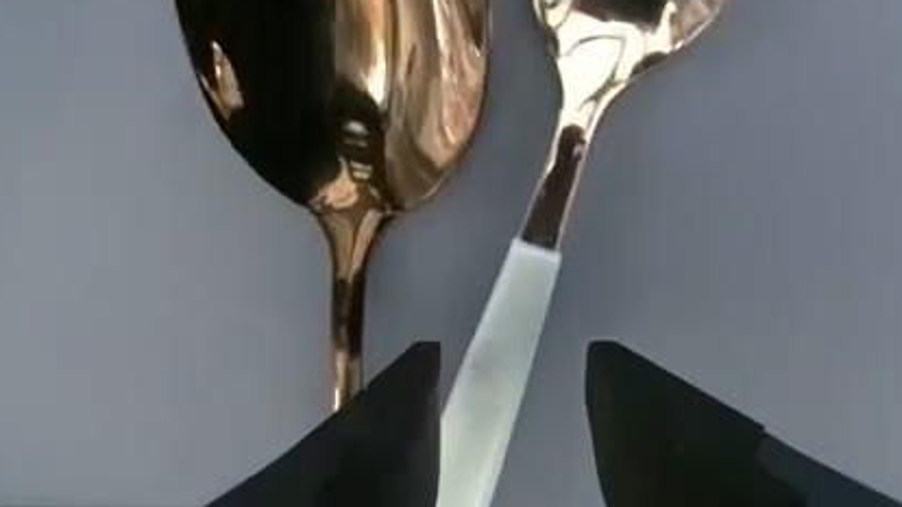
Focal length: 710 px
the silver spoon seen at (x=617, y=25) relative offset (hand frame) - Right by 1.2 cm; up by 5.1 cm; forward by 0.0 cm.
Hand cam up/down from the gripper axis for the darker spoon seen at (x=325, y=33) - Up.
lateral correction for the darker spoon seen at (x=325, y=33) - Left.
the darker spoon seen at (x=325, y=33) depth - 8.7 cm.
